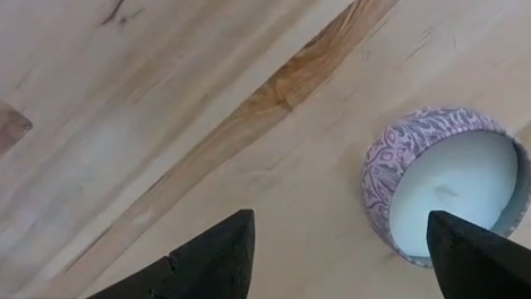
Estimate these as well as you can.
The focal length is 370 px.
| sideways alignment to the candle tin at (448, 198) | 4 cm to the right |
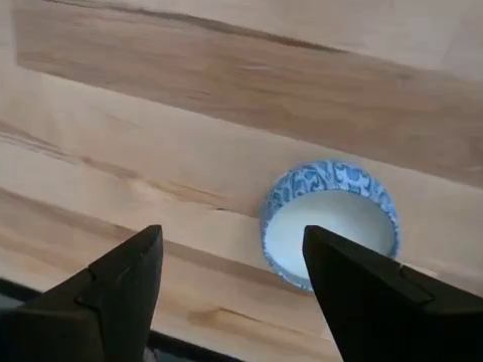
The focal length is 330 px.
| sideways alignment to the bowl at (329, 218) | 4 cm to the right |
